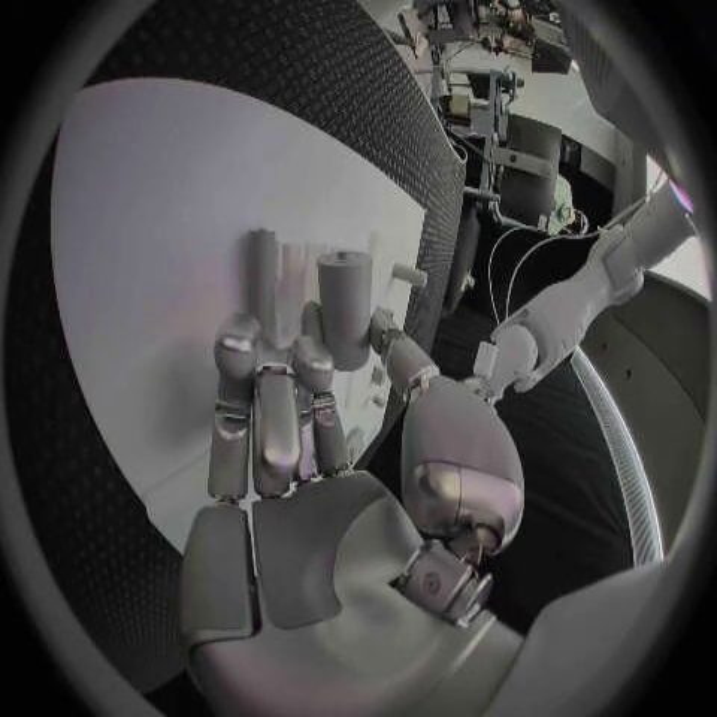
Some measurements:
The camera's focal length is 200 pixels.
[INFO] relative depth the spot at (378, 413) wrt the spot at (336, 171): 28.0 cm
[INFO] depth to the spot at (175, 303): 7.6 cm
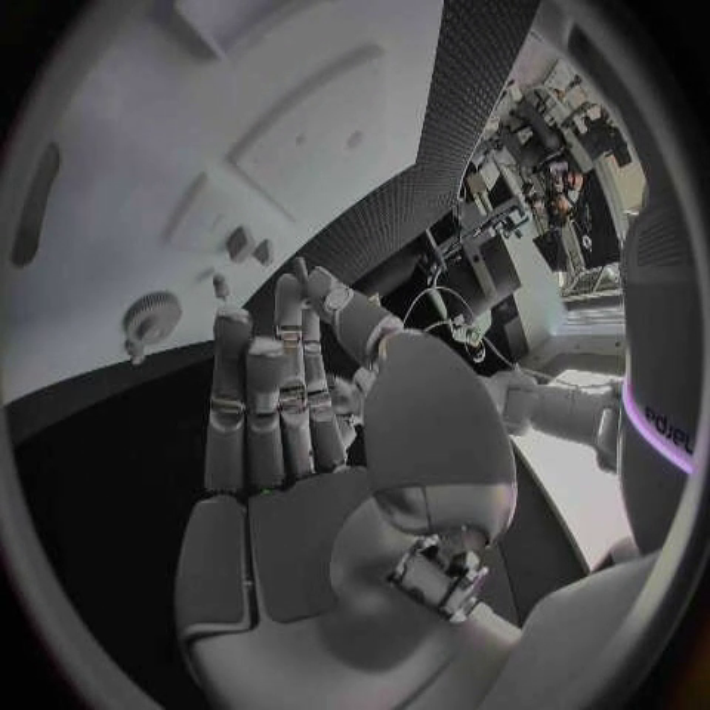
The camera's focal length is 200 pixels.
[INFO] relative depth the spot at (413, 227) wrt the spot at (232, 227): 33.9 cm
[INFO] depth to the spot at (462, 289): 108.1 cm
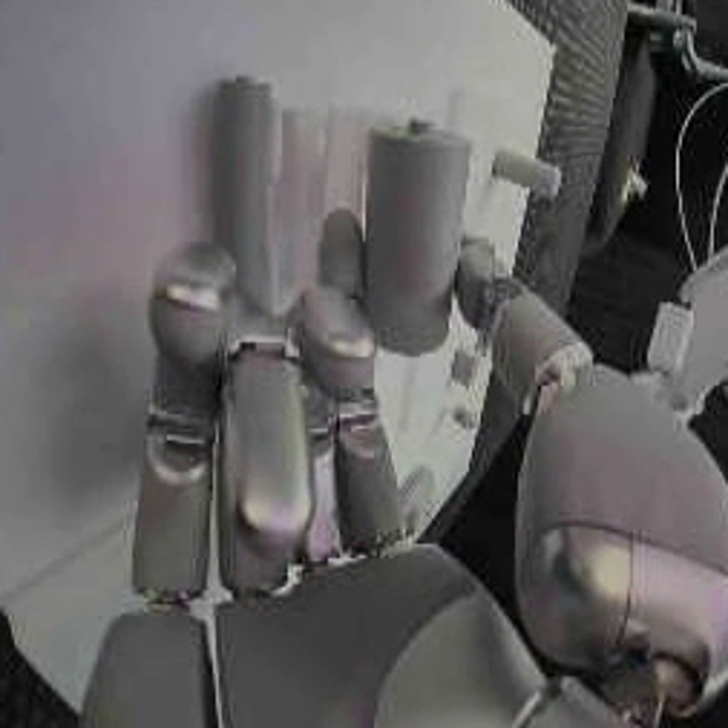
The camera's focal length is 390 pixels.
[INFO] relative depth the spot at (507, 248) wrt the spot at (441, 7): 16.7 cm
[INFO] depth to the spot at (99, 269): 9.2 cm
